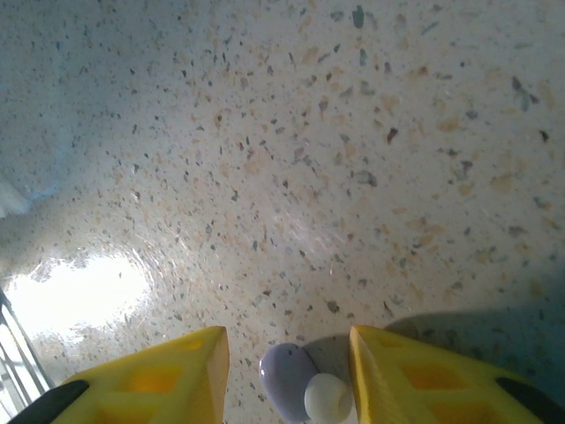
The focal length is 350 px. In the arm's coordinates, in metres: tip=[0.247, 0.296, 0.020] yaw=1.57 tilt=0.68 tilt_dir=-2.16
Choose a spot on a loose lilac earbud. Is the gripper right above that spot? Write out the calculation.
Loose lilac earbud: at (284, 382)
Going straight down, the gripper lands at: (308, 329)
Offset right in the image ≈ -0.002 m
Offset up in the image ≈ -0.012 m
Image right, in the arm's axes = (cos(yaw), sin(yaw)) = (cos(1.57), sin(1.57)) = (0.001, 1.000)
Image up, in the arm's axes = (-sin(yaw), cos(yaw)) = (-1.000, 0.001)
Move = offset right * image right + offset up * image up = -0.002 * (0.001, 1.000) + (-0.012) * (-1.000, 0.001) = (0.012, -0.002) m
New position = tip + move = (0.247, 0.296) + (0.012, -0.002) = (0.259, 0.294) m
Length of the move = sqrt(0.012^2 + (-0.002)^2) = 0.012 m
Lined up (within 0.02 m)? 0.012 < 0.02, so yes
